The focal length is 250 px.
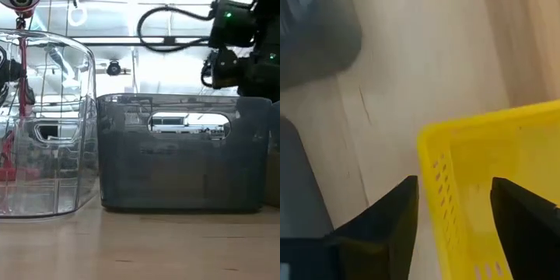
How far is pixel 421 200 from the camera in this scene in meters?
0.178

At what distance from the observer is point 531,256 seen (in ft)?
0.231

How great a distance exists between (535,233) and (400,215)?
3.8 centimetres

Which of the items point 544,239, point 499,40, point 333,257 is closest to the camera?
point 333,257

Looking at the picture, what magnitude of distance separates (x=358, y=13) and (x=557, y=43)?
13.8 centimetres

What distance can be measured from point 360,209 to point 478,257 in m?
0.091

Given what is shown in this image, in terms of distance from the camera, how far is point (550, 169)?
171mm

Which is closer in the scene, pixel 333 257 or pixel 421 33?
pixel 333 257

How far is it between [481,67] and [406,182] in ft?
0.359

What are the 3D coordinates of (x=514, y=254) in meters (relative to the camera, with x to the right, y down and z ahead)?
(0.031, 0.038, 0.082)

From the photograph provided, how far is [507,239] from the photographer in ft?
0.285

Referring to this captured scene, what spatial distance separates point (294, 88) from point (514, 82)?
0.500 ft

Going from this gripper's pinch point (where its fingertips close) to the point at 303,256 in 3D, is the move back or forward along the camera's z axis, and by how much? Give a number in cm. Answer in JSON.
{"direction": "back", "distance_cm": 7.3}

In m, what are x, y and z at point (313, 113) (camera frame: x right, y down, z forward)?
(-0.074, -0.019, 0.180)

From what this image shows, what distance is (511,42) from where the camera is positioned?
0.169 metres

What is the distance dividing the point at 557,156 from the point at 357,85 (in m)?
0.147

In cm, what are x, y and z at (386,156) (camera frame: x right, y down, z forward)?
(-2.3, 1.2, 17.8)

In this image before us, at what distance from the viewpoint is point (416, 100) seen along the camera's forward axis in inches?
6.88

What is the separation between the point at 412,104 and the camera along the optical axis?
0.175 m

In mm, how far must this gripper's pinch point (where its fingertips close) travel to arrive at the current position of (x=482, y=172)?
70

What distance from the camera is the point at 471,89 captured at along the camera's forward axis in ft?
0.564

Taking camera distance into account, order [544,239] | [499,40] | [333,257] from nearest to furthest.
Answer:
[333,257]
[544,239]
[499,40]

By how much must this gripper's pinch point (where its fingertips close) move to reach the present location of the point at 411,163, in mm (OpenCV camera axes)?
(-23, -2, 70)

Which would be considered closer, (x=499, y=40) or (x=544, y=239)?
(x=544, y=239)

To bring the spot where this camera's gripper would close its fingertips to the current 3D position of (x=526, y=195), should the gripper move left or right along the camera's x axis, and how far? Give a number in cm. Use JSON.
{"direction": "right", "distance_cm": 1.9}

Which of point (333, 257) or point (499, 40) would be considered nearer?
point (333, 257)

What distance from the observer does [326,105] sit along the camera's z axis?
0.588 ft
